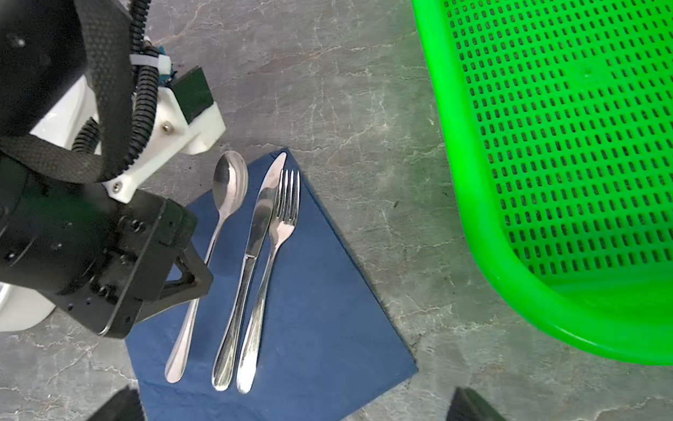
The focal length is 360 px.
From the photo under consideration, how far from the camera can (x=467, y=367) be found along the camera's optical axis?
0.841 ft

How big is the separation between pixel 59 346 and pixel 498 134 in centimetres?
41.0

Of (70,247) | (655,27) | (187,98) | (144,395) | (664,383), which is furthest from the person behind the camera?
(655,27)

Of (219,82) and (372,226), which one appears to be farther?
(219,82)

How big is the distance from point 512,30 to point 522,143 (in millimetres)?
102

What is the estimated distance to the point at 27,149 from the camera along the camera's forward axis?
0.129 metres

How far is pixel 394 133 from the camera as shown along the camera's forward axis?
31.8 centimetres

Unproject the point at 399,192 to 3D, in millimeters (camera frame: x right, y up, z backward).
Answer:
(49, 14, -301)

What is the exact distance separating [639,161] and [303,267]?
0.248 m

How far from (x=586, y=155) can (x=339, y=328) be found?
0.213m

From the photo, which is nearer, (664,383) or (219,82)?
(664,383)

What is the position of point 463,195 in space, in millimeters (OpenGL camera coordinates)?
(63, 7, -193)

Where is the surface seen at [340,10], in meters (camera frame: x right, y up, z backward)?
(0.002, 0.191, -0.369)

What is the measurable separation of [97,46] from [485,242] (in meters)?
0.177

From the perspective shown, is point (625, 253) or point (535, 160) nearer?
point (625, 253)

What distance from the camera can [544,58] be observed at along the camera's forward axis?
0.313 m

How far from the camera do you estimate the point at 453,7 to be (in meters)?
0.343

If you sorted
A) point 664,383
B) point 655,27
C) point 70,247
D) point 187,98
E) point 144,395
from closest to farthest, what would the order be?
point 70,247, point 187,98, point 664,383, point 144,395, point 655,27

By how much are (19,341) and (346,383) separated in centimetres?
30.5

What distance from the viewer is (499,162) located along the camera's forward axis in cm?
29.0

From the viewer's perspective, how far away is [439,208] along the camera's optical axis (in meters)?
0.292

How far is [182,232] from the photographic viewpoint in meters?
0.180

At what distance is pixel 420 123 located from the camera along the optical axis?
31.7 centimetres
